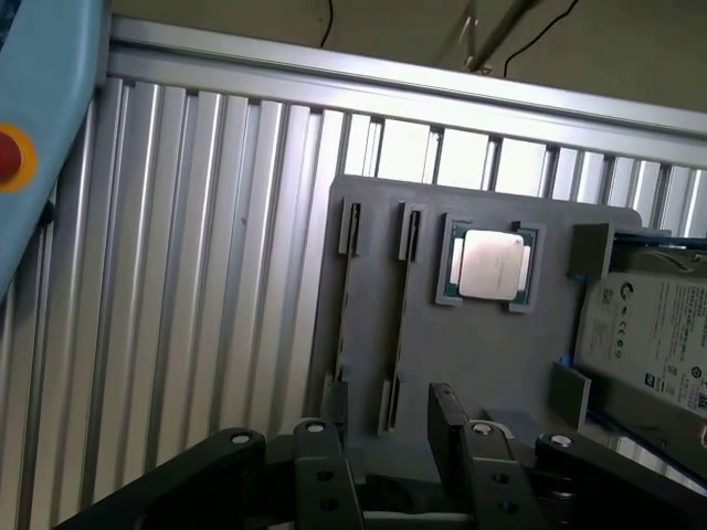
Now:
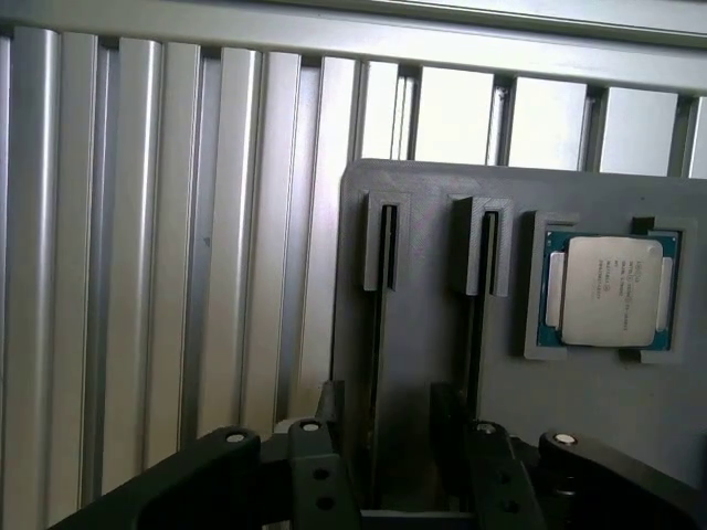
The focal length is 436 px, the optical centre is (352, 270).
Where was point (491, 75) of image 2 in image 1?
[428, 126]
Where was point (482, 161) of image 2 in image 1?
[419, 180]
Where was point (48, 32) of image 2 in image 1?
[155, 86]
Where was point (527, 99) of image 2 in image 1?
[451, 142]
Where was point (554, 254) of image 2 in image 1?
[456, 239]
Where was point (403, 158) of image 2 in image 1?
[371, 176]
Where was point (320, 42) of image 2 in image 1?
[322, 100]
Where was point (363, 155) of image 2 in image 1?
[345, 172]
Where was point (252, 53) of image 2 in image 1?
[279, 105]
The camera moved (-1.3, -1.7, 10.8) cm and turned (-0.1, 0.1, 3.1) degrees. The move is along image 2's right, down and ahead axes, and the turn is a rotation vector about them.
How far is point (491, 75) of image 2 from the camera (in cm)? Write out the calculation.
Same point in image 1: (428, 126)
Lens distortion: small
Without the rotation = (428, 126) rotated by (0.1, -0.1, -3.1) degrees = (419, 121)
Shift in x = 419 - 491 = -72 px
Pixels from centre = 419 - 352 = 67 px
Depth = (focal length * move right - pixels from centre * move ahead) / shift = (436 * (-1.3) - 67 * 10.8) / (-72) = (-566.8 - 723.6) / (-72) = -1290.4 / (-72) = 17.9 cm
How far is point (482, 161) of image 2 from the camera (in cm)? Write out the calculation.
Same point in image 1: (419, 180)
Lens distortion: small
Without the rotation = (419, 180) rotated by (0.1, -0.1, -3.1) degrees = (413, 176)
Shift in x = 413 - 482 = -69 px
Pixels from centre = 413 - 352 = 61 px
Depth = (focal length * move right - pixels from centre * move ahead) / shift = (436 * (-1.3) - 61 * 10.8) / (-69) = (-566.8 - 658.8) / (-69) = -1225.6 / (-69) = 17.8 cm
